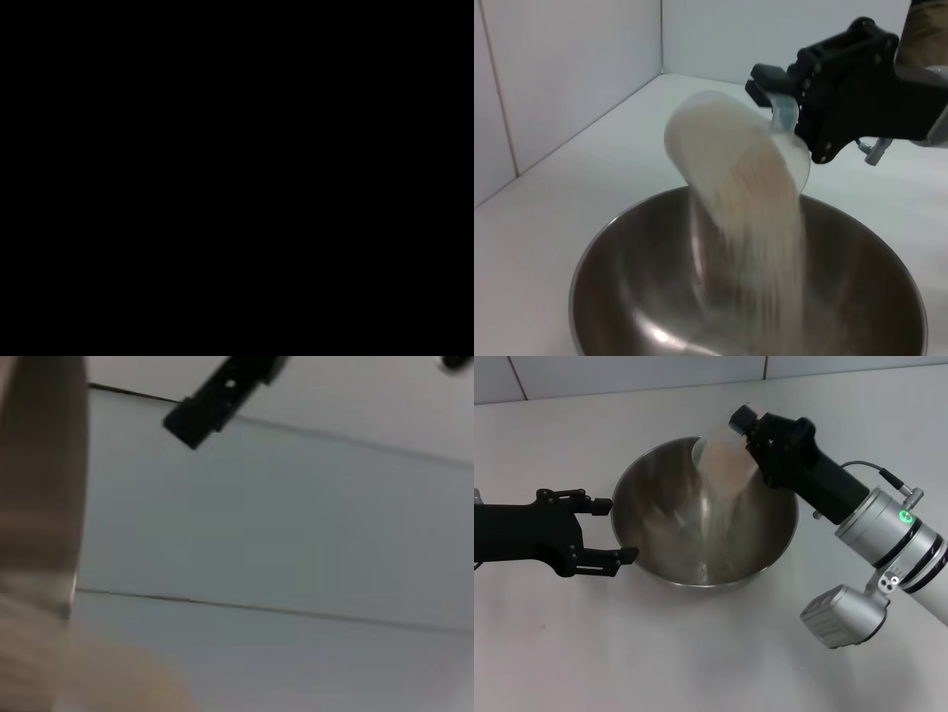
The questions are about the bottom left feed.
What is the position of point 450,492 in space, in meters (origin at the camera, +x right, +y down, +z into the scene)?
(0.273, -0.053, 0.643)

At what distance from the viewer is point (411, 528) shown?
0.621 meters

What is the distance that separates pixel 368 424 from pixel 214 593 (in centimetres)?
29.7

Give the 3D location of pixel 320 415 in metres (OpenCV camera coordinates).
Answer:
(0.106, -0.150, 0.637)

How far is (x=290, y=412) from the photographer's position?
0.634 m

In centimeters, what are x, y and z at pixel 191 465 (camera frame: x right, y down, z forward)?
(-5.6, -8.4, 61.8)

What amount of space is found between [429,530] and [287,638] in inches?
9.34

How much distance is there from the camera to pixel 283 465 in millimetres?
628

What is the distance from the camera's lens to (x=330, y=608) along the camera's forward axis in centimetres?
55.5

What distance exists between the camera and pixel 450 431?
0.647 m

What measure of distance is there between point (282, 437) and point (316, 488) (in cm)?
7.6

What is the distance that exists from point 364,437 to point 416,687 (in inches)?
12.21

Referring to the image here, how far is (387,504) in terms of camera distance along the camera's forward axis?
0.631 m

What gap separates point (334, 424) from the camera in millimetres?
640

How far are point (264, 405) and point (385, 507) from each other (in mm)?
198

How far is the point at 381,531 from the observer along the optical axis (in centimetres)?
61.3

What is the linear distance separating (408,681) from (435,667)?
38mm

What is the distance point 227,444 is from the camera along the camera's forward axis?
0.626 m
